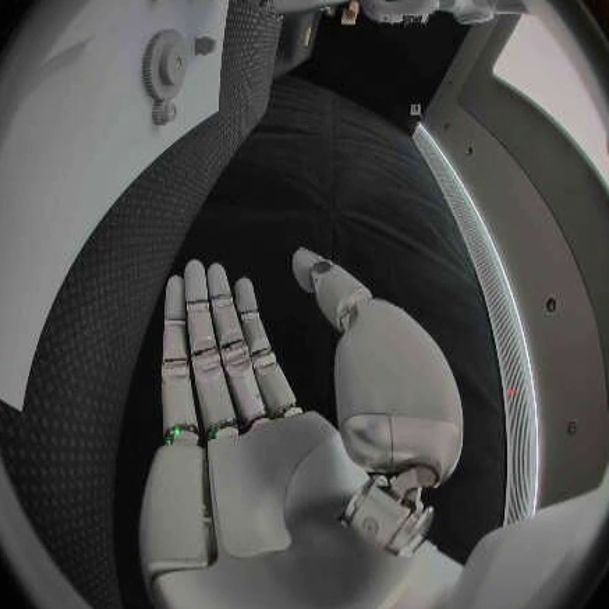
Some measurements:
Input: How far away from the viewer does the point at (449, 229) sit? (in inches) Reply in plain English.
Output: About 55.9 inches from the camera.
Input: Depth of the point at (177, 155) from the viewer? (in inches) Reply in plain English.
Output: Roughly 7.5 inches from the viewpoint.
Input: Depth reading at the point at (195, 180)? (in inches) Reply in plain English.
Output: 10.4 inches.
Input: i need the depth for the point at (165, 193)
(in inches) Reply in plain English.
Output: Around 7.5 inches.
